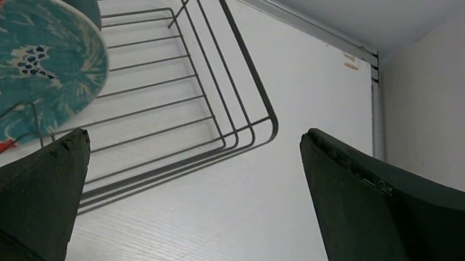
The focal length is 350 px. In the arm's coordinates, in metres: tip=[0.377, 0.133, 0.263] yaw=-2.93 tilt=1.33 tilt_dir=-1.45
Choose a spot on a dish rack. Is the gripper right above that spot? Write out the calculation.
Dish rack: pixel (181, 106)
Spot straight below the gripper: (107, 213)
Gap right in the image ≈ 0.081 m
Gap up in the image ≈ 0.133 m
Image right, in the arm's axes = (cos(yaw), sin(yaw)) = (cos(-2.93), sin(-2.93)) = (-0.978, -0.210)
Image up, in the arm's axes = (-sin(yaw), cos(yaw)) = (0.210, -0.978)
Move = gap right * image right + gap up * image up = 0.081 * (-0.978, -0.210) + 0.133 * (0.210, -0.978) = (-0.051, -0.147) m
Goal = tip + move = (0.377, 0.133) + (-0.051, -0.147) = (0.326, -0.014) m
Distance to move = sqrt((-0.051)^2 + (-0.147)^2) = 0.156 m
Lined up (within 0.02 m)? 0.156 >= 0.02, so no
